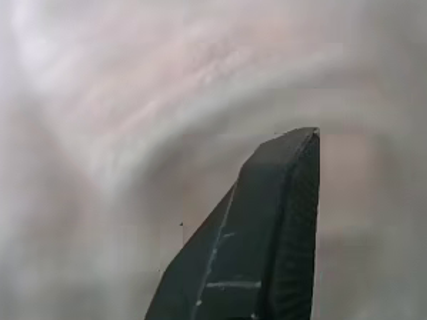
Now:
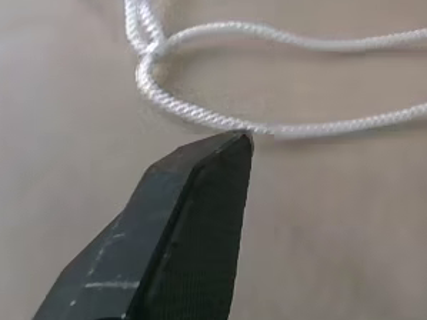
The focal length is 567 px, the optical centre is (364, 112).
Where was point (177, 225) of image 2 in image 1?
on the gripper
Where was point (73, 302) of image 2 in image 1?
on the gripper
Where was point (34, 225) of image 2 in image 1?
out of view
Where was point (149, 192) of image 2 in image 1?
on the gripper
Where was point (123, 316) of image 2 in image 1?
on the gripper
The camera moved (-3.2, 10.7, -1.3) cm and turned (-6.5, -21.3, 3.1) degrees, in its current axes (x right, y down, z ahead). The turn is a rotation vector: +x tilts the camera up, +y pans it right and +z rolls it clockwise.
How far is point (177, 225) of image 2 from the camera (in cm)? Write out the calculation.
Same point in image 1: it moves with the camera, so can't triangulate
Estimated depth ≈ 6.7 cm
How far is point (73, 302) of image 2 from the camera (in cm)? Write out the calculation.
Same point in image 1: it moves with the camera, so can't triangulate
Estimated depth ≈ 5.9 cm
